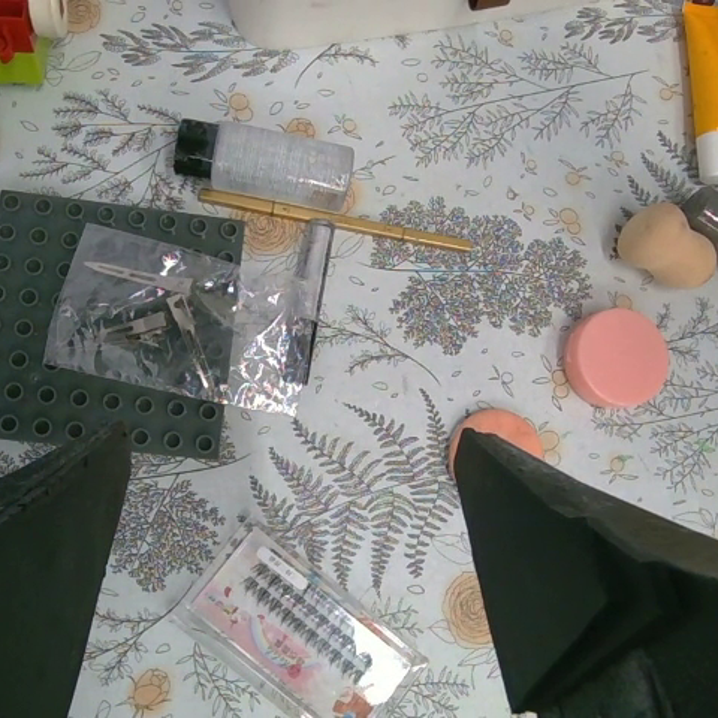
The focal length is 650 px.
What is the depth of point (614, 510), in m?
0.09
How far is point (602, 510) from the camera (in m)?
0.09
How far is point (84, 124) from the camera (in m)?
0.35
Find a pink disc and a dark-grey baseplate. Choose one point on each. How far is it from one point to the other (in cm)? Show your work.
Pink disc: pixel (615, 347), depth ≈ 35.2 cm
Dark-grey baseplate: pixel (33, 403), depth ≈ 31.6 cm
Gap across the image ≈ 30.6 cm
Depth gap = 35.2 - 31.6 = 3.6 cm
Straight-line distance = √(gap across the image² + depth gap²) = √(30.6² + 3.6²) = 30.8 cm
